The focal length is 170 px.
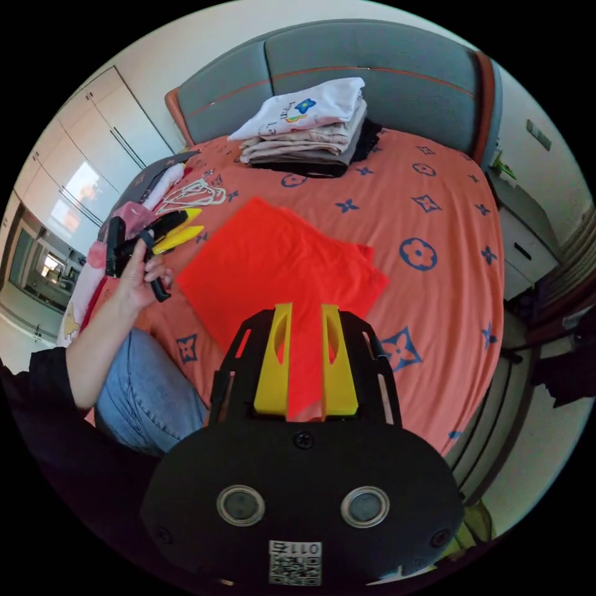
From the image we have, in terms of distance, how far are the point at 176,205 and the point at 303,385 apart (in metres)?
0.724

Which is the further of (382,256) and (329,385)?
(382,256)

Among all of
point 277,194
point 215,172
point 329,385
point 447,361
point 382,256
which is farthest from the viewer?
point 215,172

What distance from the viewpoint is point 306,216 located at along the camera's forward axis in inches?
12.66

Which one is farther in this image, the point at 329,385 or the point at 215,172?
the point at 215,172

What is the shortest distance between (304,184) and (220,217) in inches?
8.85

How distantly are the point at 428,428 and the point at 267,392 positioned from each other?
245 millimetres

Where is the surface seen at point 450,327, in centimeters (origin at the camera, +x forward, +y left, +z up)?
(19.3, -21.6, -3.4)

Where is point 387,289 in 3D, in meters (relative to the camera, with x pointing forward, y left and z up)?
(0.236, -0.129, 0.021)

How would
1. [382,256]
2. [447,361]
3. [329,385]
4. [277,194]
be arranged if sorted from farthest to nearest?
[277,194] > [382,256] > [447,361] > [329,385]

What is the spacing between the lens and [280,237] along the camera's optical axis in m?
0.306

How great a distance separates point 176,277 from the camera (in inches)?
13.42

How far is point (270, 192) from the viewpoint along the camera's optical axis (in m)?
0.377

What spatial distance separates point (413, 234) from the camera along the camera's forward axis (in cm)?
25.7

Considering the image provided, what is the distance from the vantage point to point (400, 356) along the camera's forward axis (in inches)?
7.95

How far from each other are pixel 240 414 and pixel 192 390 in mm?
274

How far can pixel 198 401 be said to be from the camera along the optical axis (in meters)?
0.239

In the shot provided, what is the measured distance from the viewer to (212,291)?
300 mm

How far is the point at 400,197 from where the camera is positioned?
0.291 metres

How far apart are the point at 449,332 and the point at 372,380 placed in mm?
220

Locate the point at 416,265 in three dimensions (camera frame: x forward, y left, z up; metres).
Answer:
(0.237, -0.185, 0.061)

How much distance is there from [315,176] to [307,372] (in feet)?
1.422
